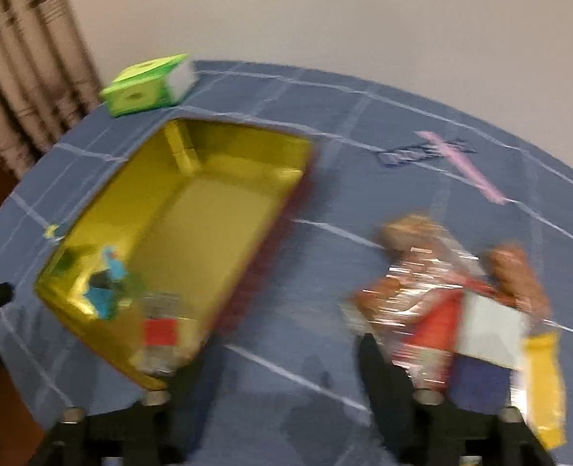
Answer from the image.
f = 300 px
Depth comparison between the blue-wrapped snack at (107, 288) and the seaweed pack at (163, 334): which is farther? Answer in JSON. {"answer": "blue-wrapped snack"}
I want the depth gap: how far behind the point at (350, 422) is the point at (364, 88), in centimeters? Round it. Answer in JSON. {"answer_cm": 24}
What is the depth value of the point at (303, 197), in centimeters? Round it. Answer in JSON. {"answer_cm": 27}
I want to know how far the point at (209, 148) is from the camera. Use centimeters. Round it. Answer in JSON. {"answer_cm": 33}
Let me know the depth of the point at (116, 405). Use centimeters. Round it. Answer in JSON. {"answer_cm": 18}
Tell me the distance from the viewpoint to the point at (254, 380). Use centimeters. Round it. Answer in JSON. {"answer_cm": 19}
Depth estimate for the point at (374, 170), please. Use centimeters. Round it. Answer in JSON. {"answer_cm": 30}
